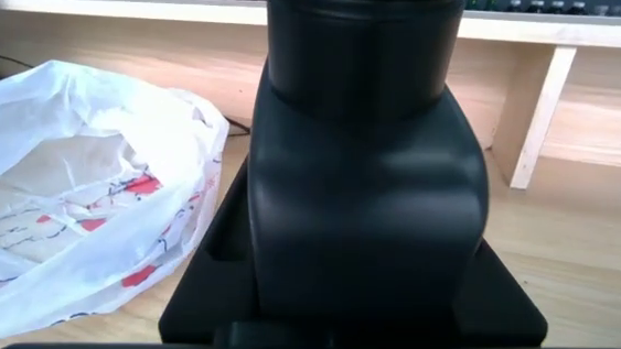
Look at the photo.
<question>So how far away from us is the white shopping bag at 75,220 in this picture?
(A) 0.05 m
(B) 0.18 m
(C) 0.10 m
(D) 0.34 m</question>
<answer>D</answer>
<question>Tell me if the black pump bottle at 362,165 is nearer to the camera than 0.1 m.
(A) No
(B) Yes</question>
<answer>B</answer>
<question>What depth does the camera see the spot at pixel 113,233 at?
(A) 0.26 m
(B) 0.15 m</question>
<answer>A</answer>
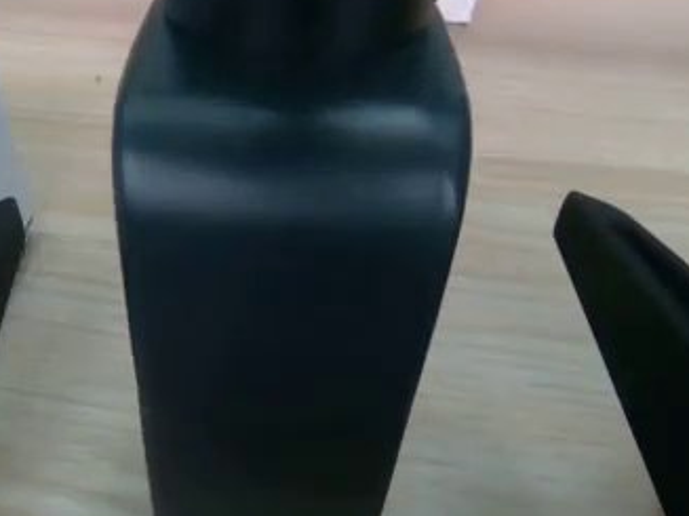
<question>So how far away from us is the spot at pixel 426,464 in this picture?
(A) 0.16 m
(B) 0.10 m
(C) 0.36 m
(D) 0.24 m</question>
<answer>A</answer>
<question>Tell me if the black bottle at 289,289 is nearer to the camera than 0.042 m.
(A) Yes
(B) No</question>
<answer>B</answer>
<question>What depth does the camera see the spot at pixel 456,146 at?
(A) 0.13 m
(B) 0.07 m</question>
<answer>B</answer>
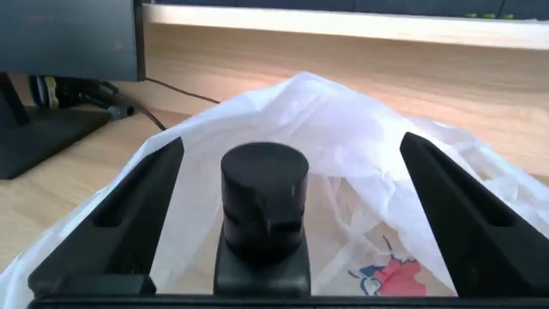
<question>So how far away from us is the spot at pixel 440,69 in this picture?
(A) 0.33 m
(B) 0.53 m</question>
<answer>A</answer>
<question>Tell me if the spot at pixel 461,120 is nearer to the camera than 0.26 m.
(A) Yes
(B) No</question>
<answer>B</answer>
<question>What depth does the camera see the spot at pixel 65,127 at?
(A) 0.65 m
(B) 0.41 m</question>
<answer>B</answer>
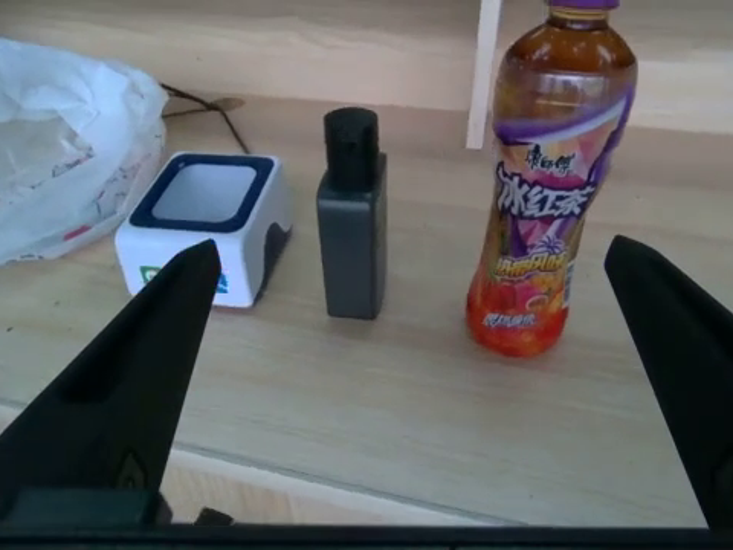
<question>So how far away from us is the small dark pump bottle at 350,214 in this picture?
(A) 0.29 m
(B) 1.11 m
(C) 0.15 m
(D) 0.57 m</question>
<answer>A</answer>
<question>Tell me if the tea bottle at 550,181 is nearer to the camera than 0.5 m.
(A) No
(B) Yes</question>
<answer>B</answer>
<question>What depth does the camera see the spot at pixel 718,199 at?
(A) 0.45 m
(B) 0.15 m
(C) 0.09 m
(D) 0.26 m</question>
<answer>A</answer>
